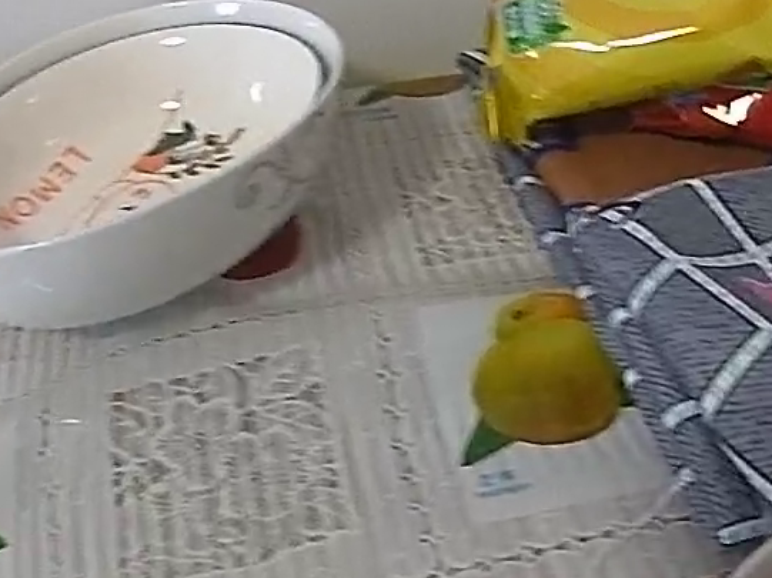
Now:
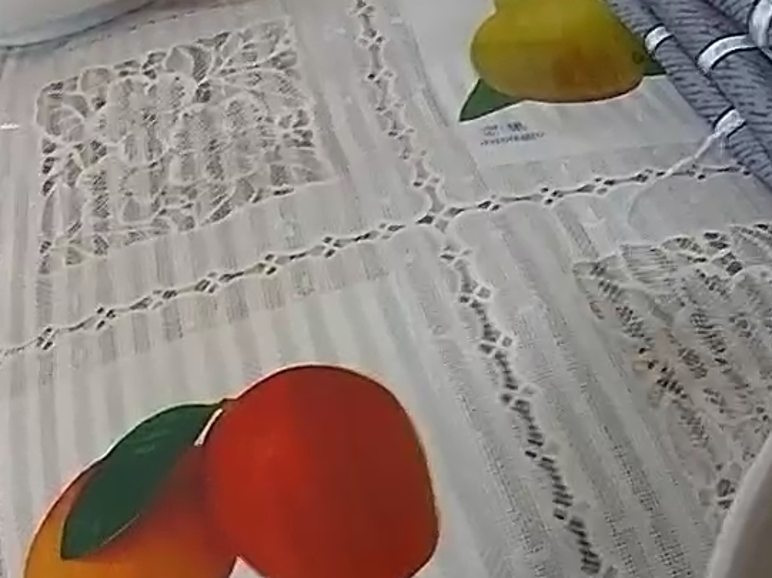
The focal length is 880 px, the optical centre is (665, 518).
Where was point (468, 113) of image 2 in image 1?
[469, 457]
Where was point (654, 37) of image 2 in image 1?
[630, 376]
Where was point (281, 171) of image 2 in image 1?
[314, 514]
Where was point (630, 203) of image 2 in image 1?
[597, 562]
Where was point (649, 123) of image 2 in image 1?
[622, 466]
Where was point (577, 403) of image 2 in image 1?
out of view
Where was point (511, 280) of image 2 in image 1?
out of view
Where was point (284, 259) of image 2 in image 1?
out of view
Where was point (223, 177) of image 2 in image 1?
[267, 514]
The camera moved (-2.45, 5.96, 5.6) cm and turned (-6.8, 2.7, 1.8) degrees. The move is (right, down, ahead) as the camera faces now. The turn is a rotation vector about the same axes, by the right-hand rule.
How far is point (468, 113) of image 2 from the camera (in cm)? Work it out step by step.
In image 1: (469, 457)
Lens distortion: too large to triangulate
Depth ≈ 21.5 cm
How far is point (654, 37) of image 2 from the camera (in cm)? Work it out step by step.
In image 1: (630, 376)
Lens distortion: too large to triangulate
Depth ≈ 23.1 cm
